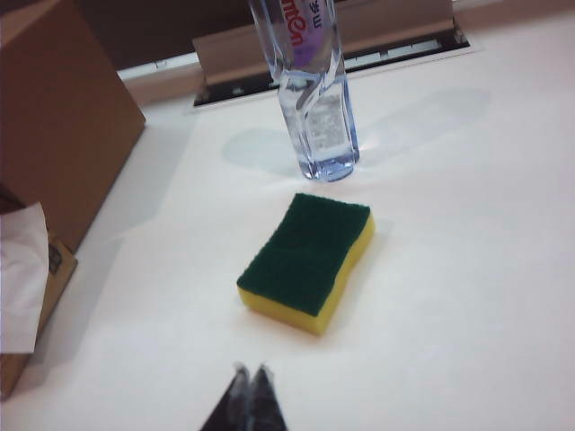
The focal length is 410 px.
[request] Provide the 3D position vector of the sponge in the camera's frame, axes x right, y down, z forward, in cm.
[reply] (0.0, 5.0, 29.3)
